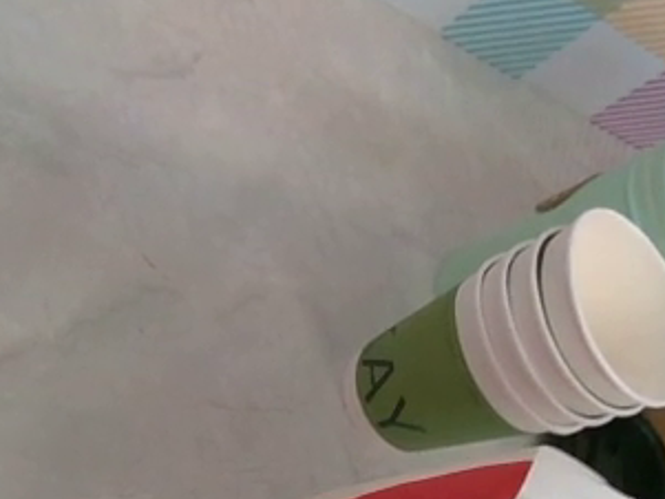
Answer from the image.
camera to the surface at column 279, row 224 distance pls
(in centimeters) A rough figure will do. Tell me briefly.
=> Approximately 48 cm.
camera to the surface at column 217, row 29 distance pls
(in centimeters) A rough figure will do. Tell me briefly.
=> Approximately 51 cm.
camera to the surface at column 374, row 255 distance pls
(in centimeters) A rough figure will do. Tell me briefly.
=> Approximately 53 cm.
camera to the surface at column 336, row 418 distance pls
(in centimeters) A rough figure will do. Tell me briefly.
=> Approximately 46 cm.
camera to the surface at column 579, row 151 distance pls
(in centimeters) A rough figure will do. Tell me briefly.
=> Approximately 73 cm.
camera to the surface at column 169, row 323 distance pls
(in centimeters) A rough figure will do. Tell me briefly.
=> Approximately 41 cm.
